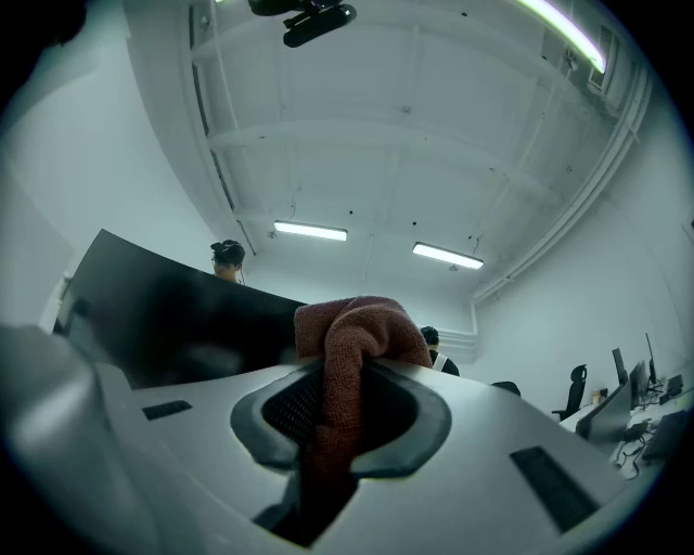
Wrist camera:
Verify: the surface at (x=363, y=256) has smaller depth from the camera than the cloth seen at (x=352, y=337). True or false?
false
